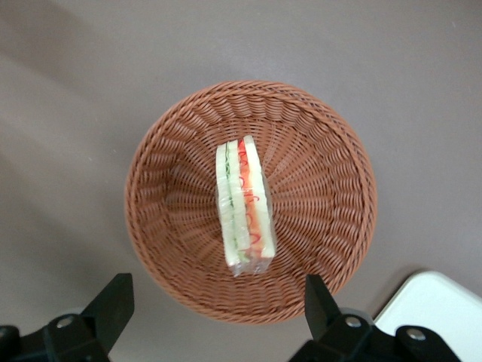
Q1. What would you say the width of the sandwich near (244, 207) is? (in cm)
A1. 5.3 centimetres

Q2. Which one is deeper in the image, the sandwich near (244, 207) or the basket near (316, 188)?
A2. the basket

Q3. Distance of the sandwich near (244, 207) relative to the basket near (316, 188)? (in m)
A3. 0.123 metres

